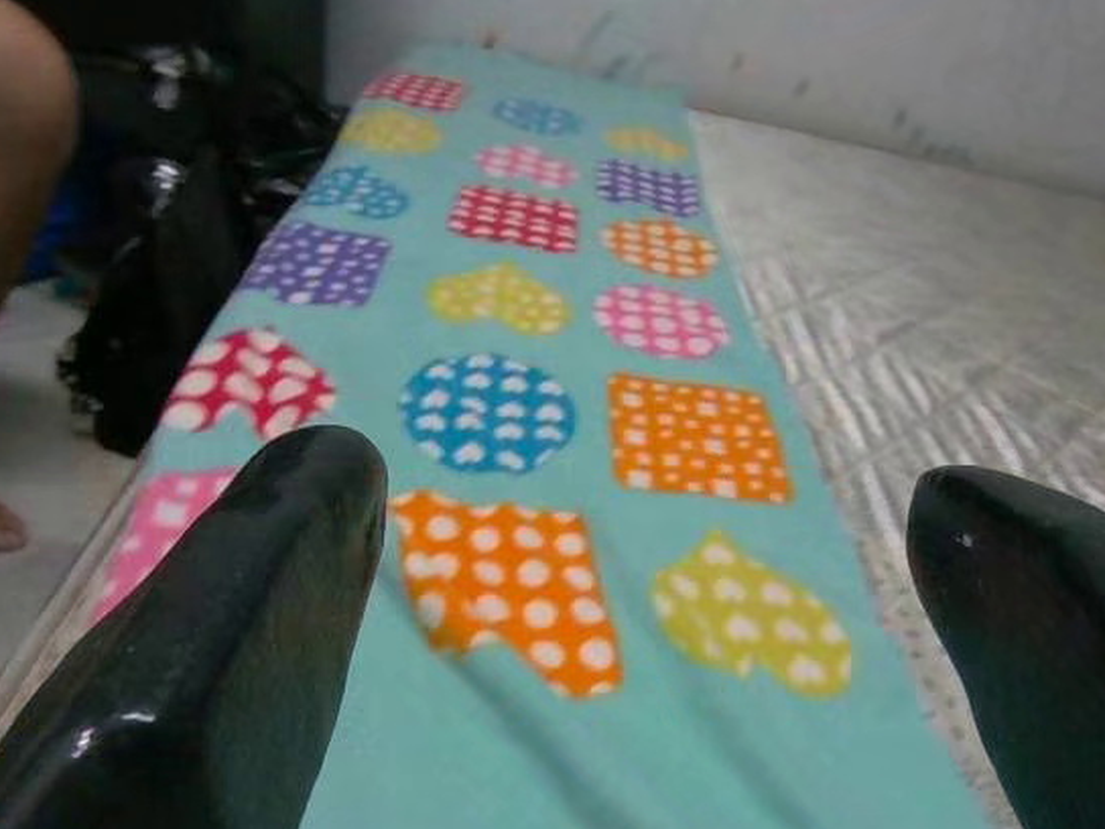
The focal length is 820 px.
Input: Which half of the photo, right or left, would you crop off to get rid of the yellow heart?
Output: right
Input: Which way, left or right, is the wrong direction to pan the camera to centre the yellow heart?
Output: left
